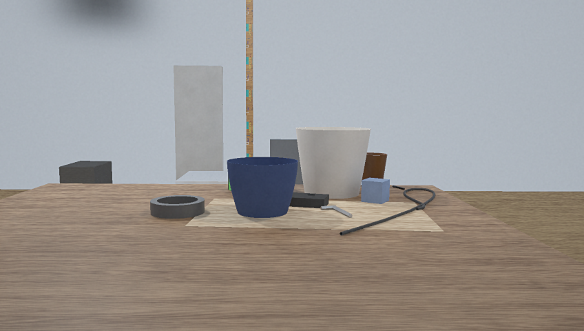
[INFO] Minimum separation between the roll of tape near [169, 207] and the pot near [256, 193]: 5 cm
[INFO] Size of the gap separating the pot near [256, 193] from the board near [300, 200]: 2 cm
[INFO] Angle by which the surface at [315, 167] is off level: 81°
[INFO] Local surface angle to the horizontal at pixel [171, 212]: 90°
